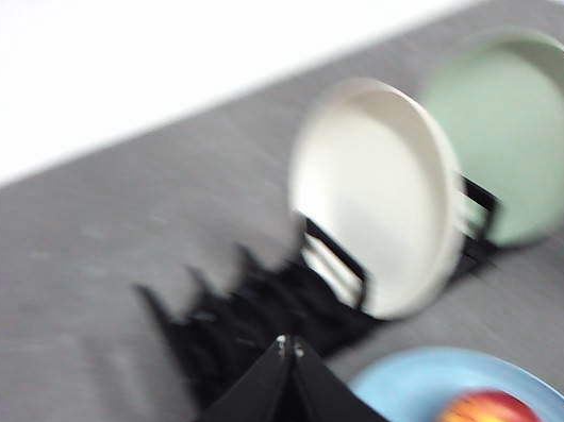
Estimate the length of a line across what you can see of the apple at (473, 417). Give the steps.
Actual span ≈ 6.9 cm
Edge pixels: (438, 417), (538, 418)
Span in the image = √((538 − 438)² + (418 − 417)²) = 100 px
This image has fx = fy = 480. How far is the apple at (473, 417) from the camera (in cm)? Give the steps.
Depth = focal length × actual span / span in the image = 480 × 6.9 / 100 = 33.1 cm
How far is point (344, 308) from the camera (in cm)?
45.2
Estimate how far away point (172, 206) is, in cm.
63.2
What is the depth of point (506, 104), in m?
0.486
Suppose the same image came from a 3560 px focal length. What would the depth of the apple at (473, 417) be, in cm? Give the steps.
Depth = focal length × actual span / span in the image = 3560 × 6.9 / 100 = 245.6 cm
